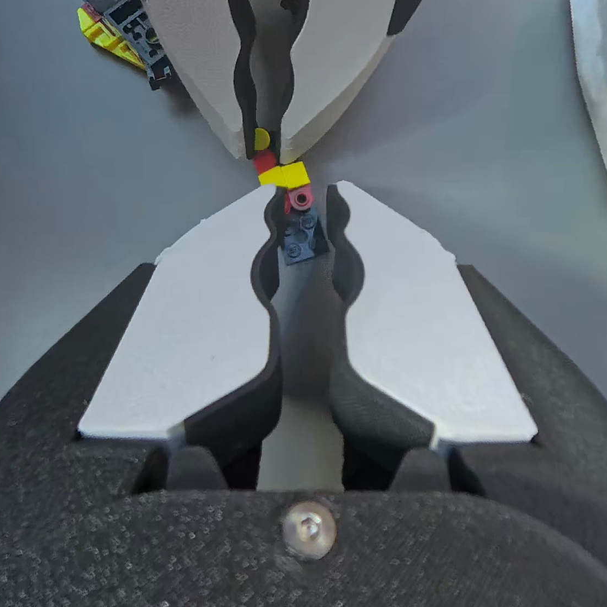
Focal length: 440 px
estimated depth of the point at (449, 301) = 3.4 inches.
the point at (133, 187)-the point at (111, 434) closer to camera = The point at (111, 434).
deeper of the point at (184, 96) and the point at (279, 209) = The point at (184, 96).
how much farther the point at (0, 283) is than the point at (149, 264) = 2.2 inches.
